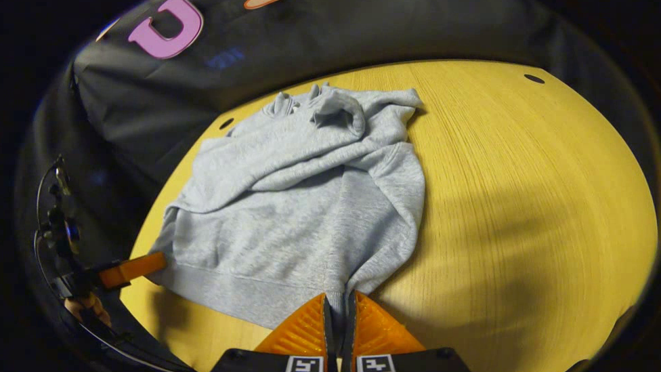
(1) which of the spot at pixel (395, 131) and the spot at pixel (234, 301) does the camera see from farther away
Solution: the spot at pixel (395, 131)
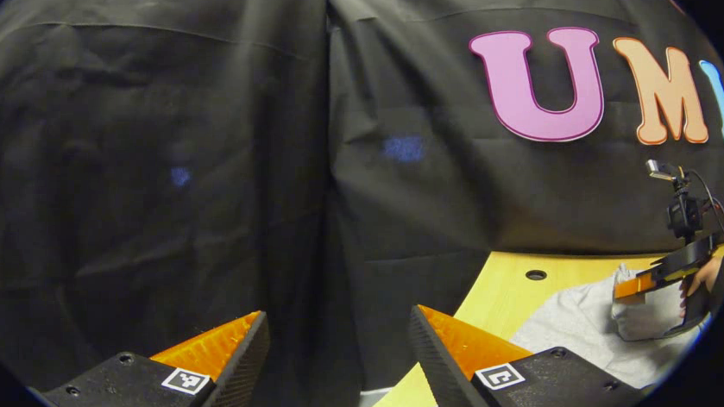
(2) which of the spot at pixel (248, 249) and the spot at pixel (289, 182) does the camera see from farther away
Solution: the spot at pixel (289, 182)
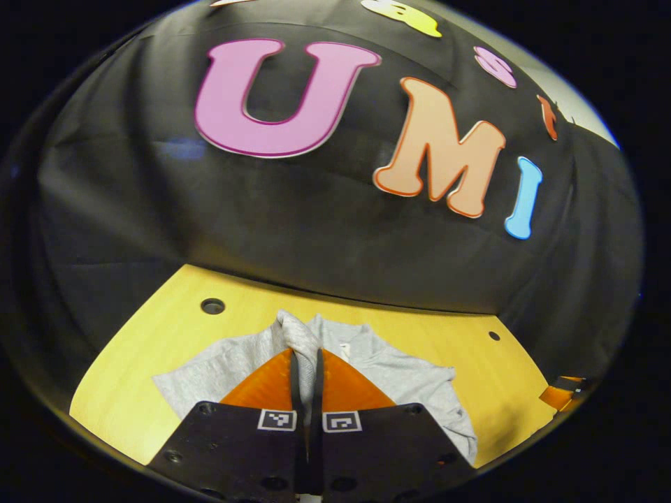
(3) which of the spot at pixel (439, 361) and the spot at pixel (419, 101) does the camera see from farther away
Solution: the spot at pixel (439, 361)
